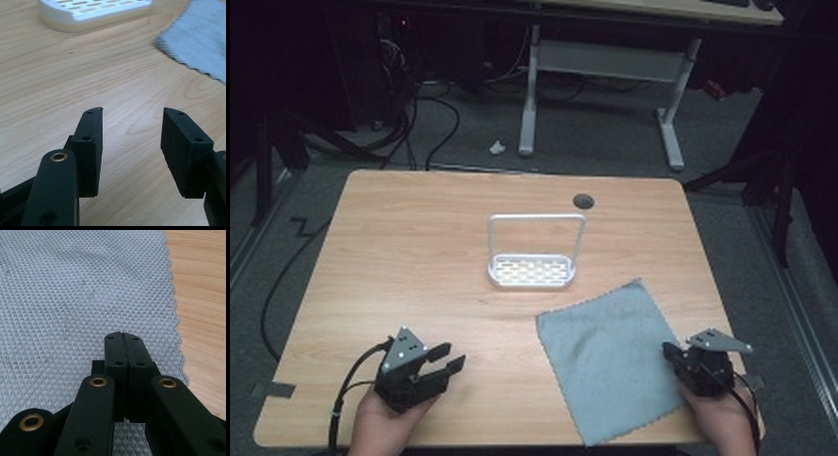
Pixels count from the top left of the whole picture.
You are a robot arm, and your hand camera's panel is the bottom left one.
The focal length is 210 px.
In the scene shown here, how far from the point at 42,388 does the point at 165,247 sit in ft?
0.52

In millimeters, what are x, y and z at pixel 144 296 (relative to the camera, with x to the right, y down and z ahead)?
(24, -35, 156)

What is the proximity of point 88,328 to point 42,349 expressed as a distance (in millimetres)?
34

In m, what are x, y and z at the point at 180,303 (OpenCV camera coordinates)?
(0.050, -0.030, 0.154)

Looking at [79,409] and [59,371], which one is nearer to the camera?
[79,409]

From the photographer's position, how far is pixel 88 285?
160 mm

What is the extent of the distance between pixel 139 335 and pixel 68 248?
111 mm

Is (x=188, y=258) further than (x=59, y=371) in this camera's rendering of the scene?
Yes

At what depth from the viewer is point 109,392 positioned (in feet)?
0.21

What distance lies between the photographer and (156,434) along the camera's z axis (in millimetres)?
69

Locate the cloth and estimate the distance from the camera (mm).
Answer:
(22, 301), 153 mm

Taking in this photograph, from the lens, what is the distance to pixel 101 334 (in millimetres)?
140

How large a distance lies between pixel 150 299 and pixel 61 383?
0.09 metres

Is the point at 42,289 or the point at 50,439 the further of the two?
the point at 42,289

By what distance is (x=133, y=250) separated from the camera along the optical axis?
0.603ft

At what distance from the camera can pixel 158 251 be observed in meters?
0.18

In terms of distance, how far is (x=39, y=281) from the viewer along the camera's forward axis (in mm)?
162

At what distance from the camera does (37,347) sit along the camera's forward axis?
13.5 cm
